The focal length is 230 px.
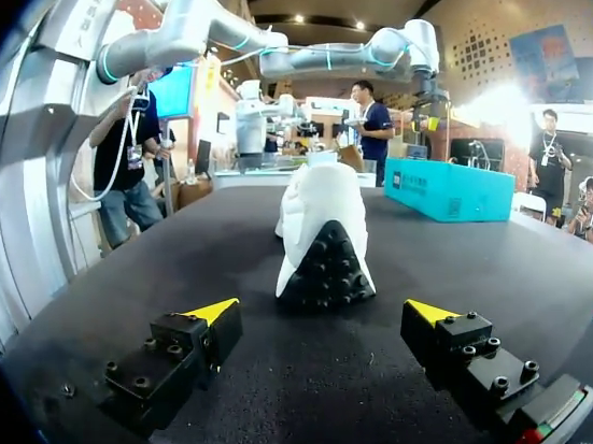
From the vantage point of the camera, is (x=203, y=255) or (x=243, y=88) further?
(x=243, y=88)

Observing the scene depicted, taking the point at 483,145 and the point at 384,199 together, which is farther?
the point at 483,145

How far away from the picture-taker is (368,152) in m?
1.774

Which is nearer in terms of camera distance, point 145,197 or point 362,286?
point 362,286

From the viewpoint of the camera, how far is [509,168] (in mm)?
3376

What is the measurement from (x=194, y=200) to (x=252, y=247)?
5.722ft

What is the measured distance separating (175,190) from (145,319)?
188.3cm

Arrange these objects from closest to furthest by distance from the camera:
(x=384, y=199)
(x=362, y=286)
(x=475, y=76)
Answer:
(x=362, y=286)
(x=384, y=199)
(x=475, y=76)

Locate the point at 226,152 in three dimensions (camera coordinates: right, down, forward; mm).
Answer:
(-1889, -1839, 5633)

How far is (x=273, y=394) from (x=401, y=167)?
685 mm

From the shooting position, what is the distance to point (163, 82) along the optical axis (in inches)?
43.97

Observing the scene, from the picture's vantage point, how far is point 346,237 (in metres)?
0.166

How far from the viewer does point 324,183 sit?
0.166 meters

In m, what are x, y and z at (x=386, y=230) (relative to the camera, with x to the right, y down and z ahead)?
(0.170, 0.016, 0.403)

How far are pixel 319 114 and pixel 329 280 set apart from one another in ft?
23.868

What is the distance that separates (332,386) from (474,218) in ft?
1.824

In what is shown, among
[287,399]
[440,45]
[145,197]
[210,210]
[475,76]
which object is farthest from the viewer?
[440,45]

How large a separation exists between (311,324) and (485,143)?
6.526 metres

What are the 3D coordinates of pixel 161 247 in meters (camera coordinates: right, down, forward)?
(-0.216, 0.041, 0.315)

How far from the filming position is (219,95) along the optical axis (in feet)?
16.070

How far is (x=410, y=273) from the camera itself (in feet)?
0.799

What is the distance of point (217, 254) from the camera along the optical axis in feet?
1.000

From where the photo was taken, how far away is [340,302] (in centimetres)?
18.2
